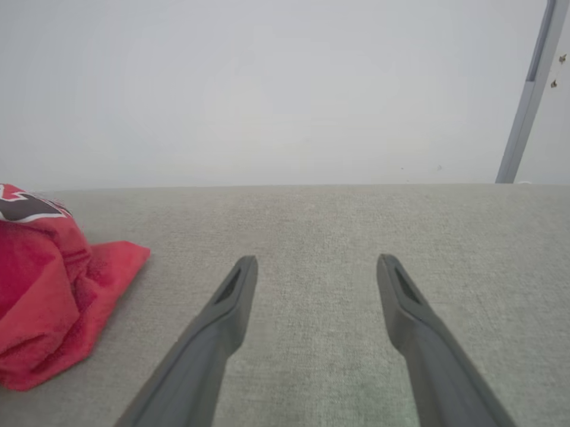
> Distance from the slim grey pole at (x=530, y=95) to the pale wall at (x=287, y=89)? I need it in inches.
Estimated: 16.0 inches.
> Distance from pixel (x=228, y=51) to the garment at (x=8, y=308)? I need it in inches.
Estimated: 16.0 inches.
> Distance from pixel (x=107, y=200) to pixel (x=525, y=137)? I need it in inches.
Estimated: 26.3 inches.
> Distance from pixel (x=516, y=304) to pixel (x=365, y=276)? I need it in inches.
Estimated: 3.9 inches.
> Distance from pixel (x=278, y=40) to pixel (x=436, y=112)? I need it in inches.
Estimated: 10.4 inches.
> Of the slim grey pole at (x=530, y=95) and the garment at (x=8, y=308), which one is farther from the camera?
I think the slim grey pole.
